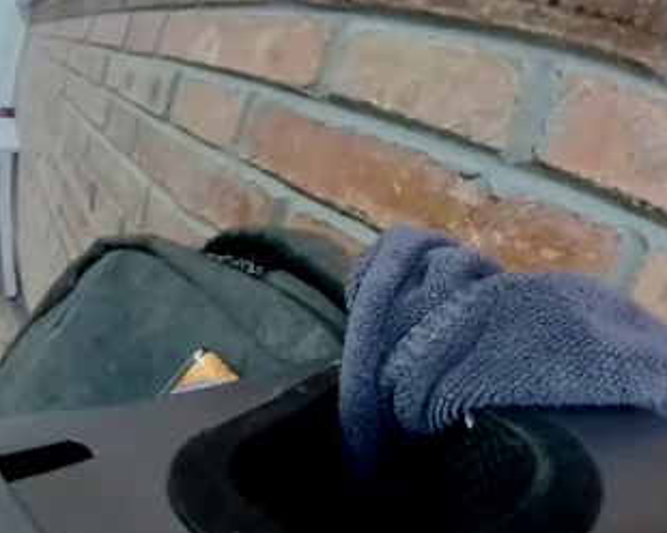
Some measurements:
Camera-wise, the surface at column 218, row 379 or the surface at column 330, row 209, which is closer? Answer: the surface at column 218, row 379
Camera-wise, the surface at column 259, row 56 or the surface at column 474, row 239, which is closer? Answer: the surface at column 474, row 239
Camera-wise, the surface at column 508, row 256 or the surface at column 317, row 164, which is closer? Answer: the surface at column 508, row 256
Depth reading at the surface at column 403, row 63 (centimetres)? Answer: 14.2 cm
